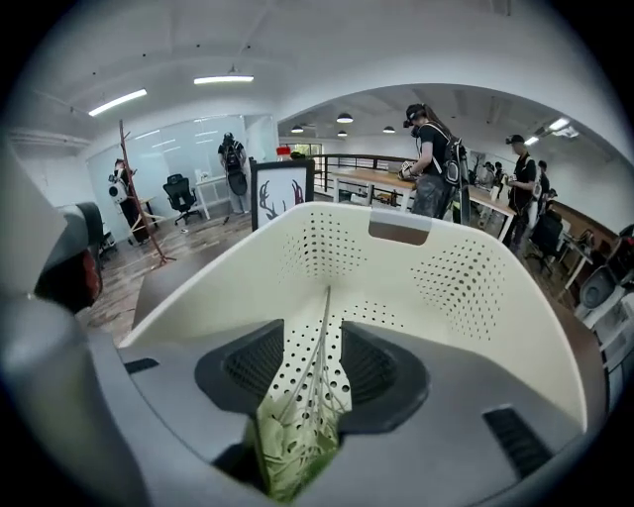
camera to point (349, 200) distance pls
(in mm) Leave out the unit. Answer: 2763
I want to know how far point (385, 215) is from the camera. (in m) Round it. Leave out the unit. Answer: 0.16
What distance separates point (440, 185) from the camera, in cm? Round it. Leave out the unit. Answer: 97
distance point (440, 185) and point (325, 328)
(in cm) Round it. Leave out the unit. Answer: 144
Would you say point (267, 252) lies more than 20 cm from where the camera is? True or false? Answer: false
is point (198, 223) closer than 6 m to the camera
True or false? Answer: true
